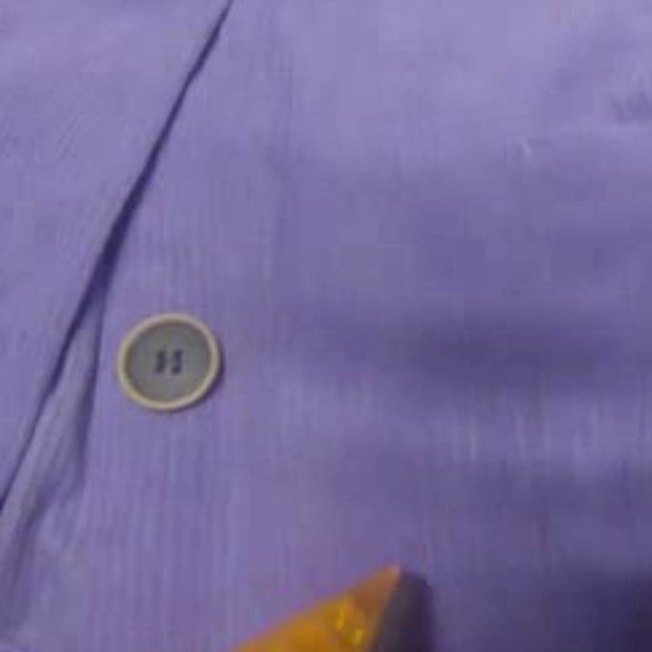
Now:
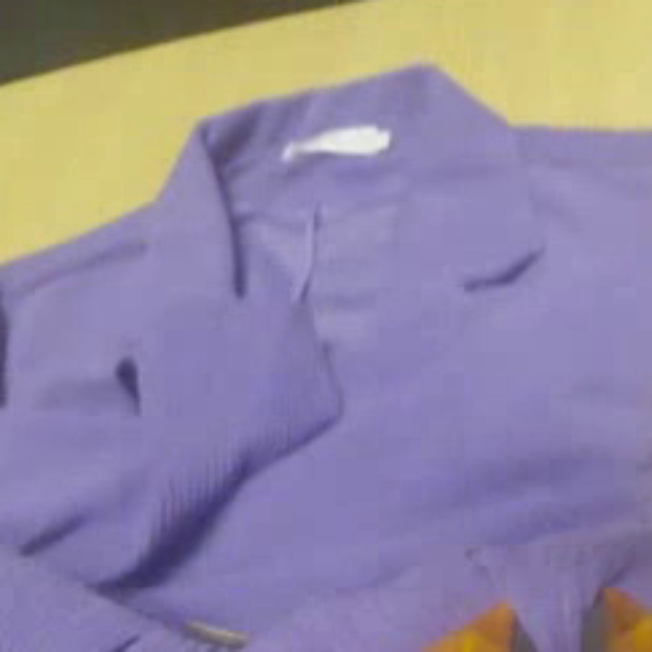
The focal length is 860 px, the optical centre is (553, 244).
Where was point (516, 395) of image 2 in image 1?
out of view
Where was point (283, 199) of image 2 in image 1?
out of view
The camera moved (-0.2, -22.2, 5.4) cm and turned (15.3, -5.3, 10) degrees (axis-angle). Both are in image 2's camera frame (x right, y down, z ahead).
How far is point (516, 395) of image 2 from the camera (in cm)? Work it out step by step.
In image 1: out of view, so can't triangulate
Depth by eye ≈ 25.9 cm
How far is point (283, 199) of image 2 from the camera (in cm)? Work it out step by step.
In image 1: out of view, so can't triangulate
Depth by eye ≈ 41.5 cm
